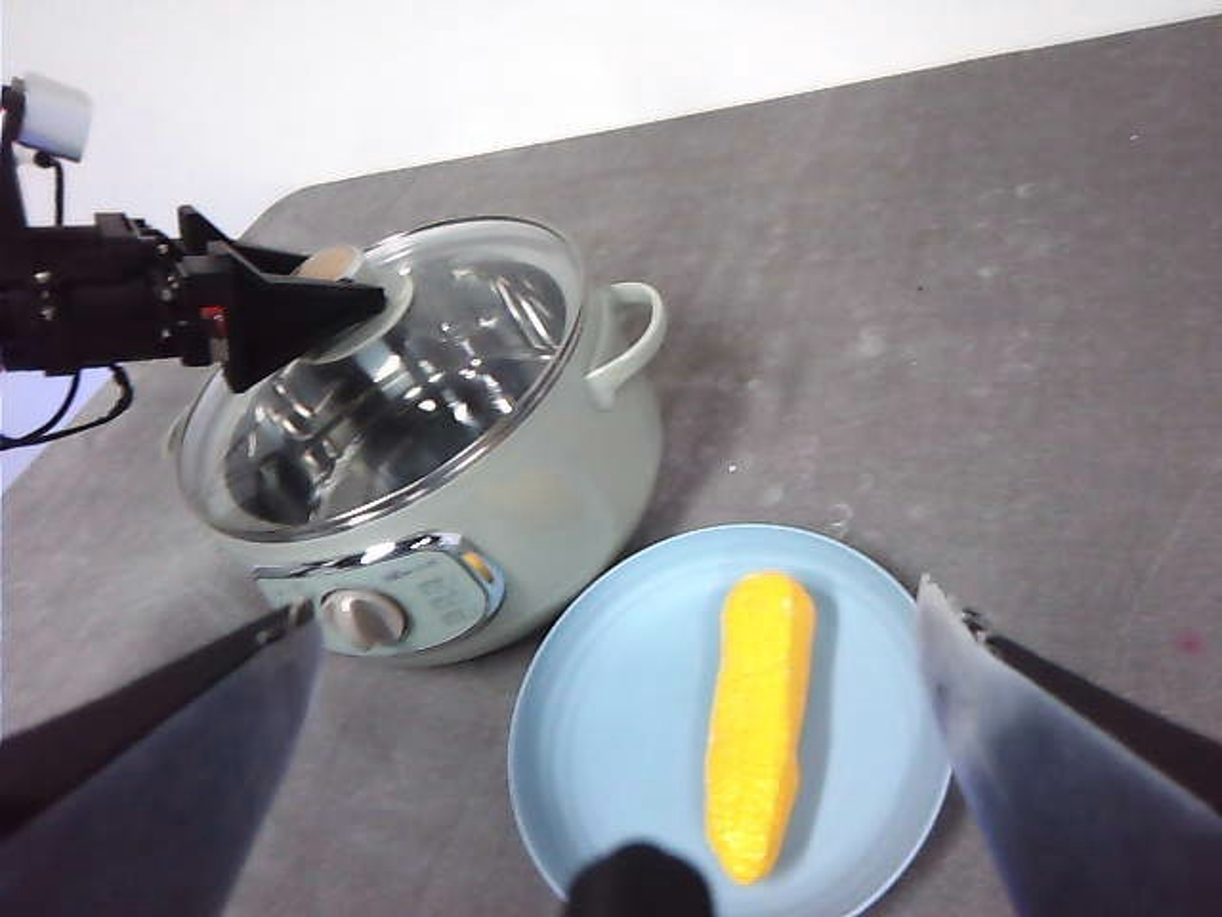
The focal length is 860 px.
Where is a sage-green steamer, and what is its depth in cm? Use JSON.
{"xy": [556, 480], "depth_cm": 40.8}
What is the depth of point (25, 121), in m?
0.36
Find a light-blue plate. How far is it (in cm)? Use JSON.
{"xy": [611, 726], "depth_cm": 41.1}
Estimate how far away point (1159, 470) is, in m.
0.41
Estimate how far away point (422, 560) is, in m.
0.39
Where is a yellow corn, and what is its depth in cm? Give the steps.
Location: (762, 717)
Opposite edges: (708, 721), (800, 731)
Size in the image = sqrt((800 - 708)^2 + (731 - 721)^2) = 93 px
Actual size ≈ 3.8 cm
Distance = focal length * actual size / size in the image = 860 * 3.8 / 93 = 35.1 cm
